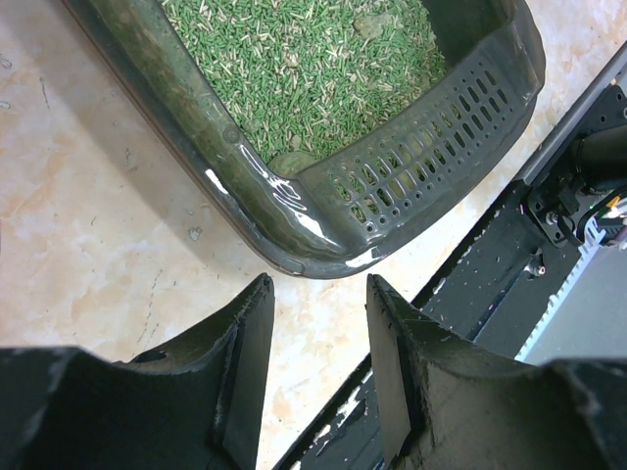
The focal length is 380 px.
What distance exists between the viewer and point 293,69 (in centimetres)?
25.0

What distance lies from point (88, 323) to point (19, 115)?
13.0 centimetres

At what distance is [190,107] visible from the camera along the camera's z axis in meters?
0.180

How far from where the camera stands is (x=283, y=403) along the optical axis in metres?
0.284

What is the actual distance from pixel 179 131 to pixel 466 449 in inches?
7.12

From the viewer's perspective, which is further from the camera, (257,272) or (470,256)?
(470,256)

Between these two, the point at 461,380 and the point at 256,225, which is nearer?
the point at 461,380

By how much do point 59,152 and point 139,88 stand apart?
0.283 ft

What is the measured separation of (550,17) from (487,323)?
1.057ft

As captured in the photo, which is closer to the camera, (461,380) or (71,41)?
(461,380)

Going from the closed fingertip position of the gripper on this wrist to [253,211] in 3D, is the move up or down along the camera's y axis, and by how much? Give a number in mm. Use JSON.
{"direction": "up", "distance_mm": 31}

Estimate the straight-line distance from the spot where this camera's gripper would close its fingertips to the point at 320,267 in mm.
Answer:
70

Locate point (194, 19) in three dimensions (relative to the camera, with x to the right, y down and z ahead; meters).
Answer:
(-0.071, -0.125, 0.218)

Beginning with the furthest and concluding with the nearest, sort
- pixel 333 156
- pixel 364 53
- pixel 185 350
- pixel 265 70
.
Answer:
1. pixel 364 53
2. pixel 265 70
3. pixel 333 156
4. pixel 185 350

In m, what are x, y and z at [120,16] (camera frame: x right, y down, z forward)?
(-0.088, -0.097, 0.168)

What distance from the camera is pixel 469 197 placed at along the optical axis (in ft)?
1.155

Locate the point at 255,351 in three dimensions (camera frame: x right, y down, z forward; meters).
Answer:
(-0.018, 0.033, 0.109)

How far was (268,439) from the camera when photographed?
11.03 inches

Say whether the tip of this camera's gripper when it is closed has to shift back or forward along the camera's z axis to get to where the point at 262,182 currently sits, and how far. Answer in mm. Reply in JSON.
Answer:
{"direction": "forward", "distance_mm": 42}

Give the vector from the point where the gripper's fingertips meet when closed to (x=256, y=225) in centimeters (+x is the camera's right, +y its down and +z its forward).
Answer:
(-3.4, -2.4, 5.4)

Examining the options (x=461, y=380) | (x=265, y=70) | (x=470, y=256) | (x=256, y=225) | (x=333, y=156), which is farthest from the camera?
(x=470, y=256)

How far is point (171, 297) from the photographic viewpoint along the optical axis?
255 mm

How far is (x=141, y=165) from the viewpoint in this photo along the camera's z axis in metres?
0.247

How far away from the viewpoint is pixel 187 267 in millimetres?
258

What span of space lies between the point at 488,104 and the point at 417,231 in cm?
10.1

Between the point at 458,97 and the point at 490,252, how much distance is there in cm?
16.5

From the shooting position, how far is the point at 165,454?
56 millimetres
